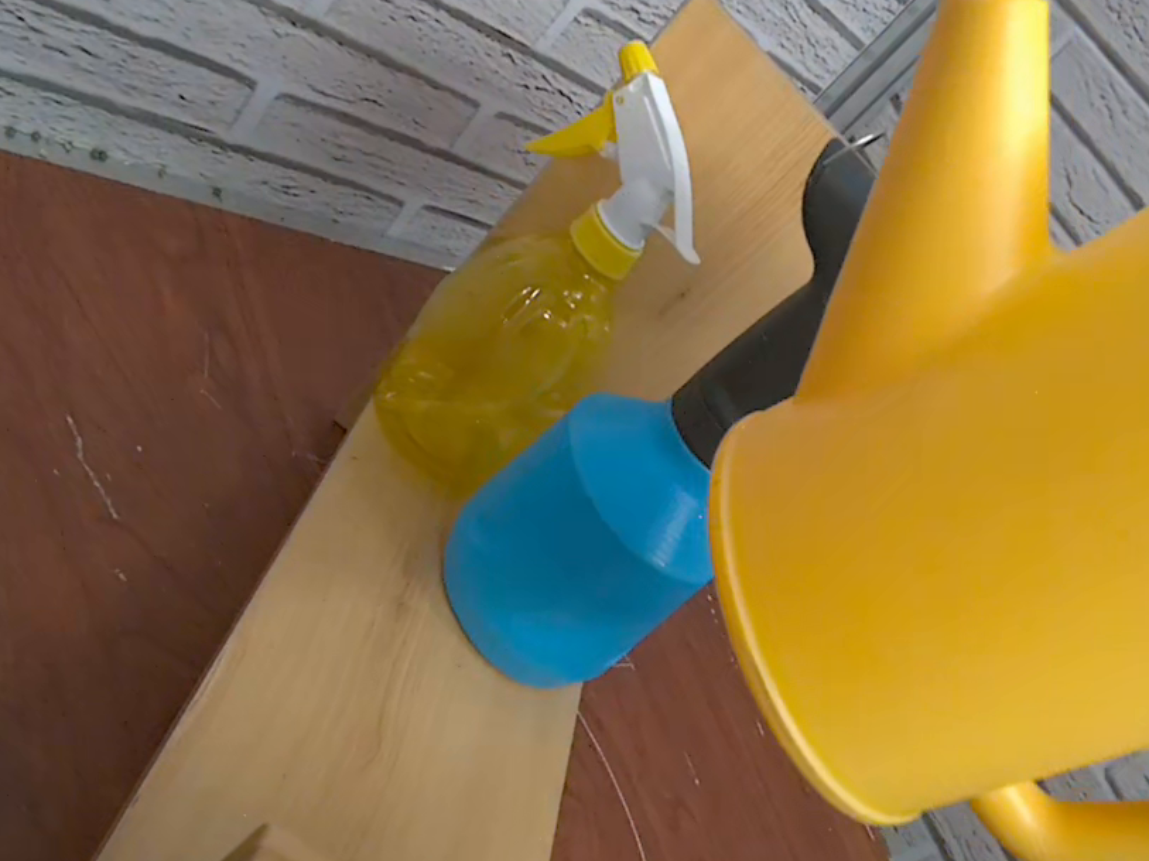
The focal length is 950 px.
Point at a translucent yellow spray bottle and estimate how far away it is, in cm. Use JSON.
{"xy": [493, 362], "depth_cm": 43.3}
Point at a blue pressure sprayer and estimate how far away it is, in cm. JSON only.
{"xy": [578, 557], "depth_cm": 38.1}
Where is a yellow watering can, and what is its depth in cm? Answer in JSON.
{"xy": [1087, 528], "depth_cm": 15.8}
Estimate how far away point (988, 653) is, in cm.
17.0
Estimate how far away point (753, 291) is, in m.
0.48
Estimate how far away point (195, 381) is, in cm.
49.3
